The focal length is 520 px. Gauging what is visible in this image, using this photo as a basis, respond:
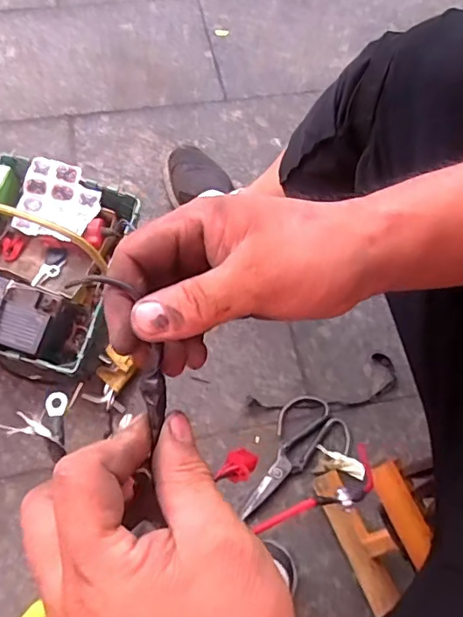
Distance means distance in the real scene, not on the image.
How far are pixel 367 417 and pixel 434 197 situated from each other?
576 millimetres

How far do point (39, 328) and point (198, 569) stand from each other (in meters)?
0.512

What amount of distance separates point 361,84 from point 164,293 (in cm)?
30.4

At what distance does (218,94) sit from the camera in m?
0.988

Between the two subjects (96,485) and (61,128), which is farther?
(61,128)

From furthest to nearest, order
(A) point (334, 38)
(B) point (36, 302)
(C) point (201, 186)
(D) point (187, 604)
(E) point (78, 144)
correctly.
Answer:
(A) point (334, 38)
(E) point (78, 144)
(C) point (201, 186)
(B) point (36, 302)
(D) point (187, 604)

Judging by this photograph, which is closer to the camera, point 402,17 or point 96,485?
point 96,485

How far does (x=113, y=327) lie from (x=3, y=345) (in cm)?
47.6

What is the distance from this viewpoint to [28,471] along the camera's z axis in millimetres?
714

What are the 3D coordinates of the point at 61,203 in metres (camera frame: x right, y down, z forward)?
(-0.257, -0.160, 0.757)

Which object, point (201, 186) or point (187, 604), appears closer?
point (187, 604)

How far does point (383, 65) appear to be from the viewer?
16.72 inches

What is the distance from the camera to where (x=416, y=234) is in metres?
0.272

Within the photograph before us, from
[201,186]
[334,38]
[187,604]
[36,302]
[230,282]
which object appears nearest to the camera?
[187,604]

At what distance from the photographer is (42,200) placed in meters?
0.756

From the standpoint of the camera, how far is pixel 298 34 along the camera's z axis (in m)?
1.083

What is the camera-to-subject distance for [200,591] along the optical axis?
0.680 ft

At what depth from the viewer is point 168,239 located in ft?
0.835

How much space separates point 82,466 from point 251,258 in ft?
0.371

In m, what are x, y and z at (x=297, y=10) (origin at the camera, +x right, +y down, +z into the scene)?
(0.148, -0.675, 1.108)

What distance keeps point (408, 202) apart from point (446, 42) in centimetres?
21.1

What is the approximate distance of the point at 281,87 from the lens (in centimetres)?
101.0

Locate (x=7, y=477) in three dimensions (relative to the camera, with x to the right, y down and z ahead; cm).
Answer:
(-30.0, 22.1, 70.9)
